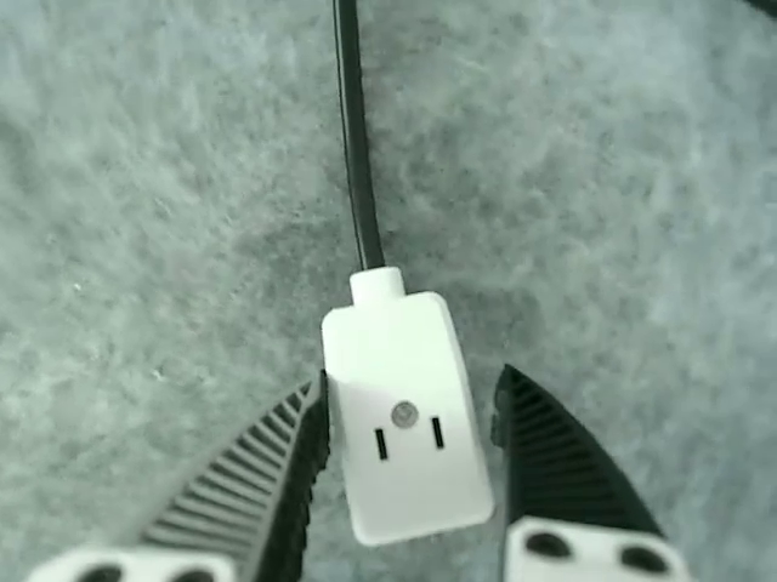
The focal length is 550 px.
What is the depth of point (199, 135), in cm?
12.9
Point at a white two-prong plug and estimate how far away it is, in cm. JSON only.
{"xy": [414, 461], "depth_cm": 10.8}
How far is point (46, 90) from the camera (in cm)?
12.6
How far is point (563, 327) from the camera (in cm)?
13.7
